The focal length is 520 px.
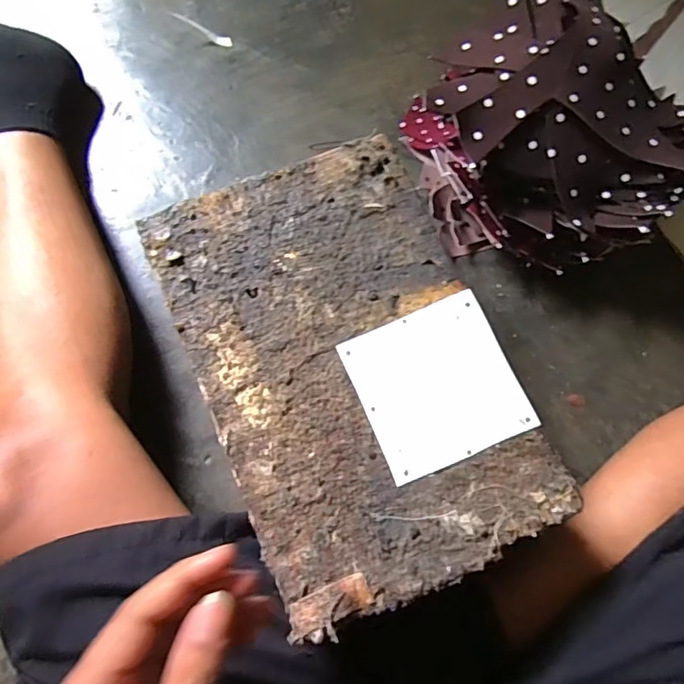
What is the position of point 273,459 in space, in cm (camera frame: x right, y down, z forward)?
(-4.4, 7.6, 33.8)

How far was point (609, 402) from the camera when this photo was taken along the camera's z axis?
1.706 feet

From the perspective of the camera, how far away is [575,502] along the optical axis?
328mm

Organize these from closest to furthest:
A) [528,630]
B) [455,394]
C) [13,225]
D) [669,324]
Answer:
[455,394], [528,630], [13,225], [669,324]

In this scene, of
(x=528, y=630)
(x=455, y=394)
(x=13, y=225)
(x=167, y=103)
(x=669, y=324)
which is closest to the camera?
(x=455, y=394)

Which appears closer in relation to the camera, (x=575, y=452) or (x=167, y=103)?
(x=575, y=452)

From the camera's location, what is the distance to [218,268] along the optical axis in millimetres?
367

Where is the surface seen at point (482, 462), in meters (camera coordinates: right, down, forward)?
(0.090, 0.077, 0.335)

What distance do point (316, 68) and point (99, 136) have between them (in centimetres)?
25.9

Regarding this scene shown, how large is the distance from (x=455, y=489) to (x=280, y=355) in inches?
5.65

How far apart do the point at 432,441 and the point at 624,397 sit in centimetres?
28.8

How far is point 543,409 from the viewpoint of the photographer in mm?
514

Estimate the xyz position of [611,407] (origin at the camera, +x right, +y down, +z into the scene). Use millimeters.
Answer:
(267, 65, 519)

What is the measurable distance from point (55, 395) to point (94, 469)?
7.3cm

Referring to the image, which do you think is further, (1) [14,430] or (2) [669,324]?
(2) [669,324]

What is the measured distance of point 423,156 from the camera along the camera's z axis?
0.57 meters

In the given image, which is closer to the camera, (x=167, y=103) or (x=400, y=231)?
(x=400, y=231)

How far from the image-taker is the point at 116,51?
2.004ft

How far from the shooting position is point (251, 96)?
601 millimetres

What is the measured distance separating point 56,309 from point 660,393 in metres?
0.56

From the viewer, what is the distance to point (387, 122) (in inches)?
23.13

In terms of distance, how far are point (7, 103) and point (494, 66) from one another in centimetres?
46.9

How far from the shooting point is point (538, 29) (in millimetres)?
454
